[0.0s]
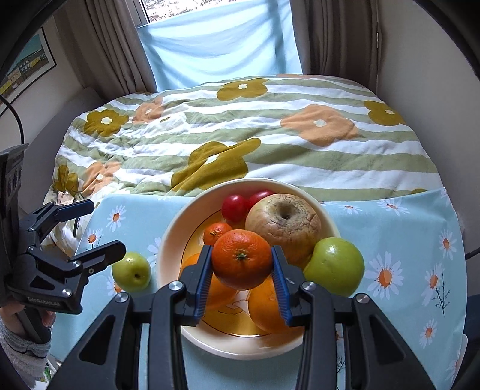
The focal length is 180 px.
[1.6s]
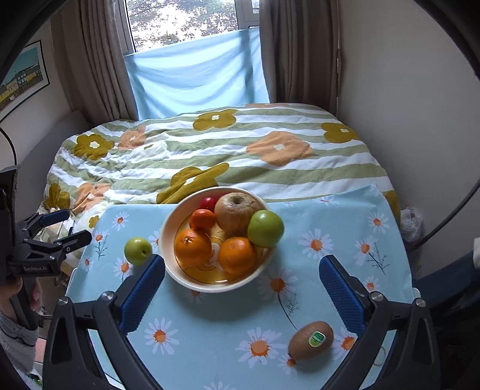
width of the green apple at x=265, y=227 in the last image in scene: 4.8 cm.
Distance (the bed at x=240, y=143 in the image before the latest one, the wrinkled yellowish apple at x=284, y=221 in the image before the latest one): 49.5 cm.
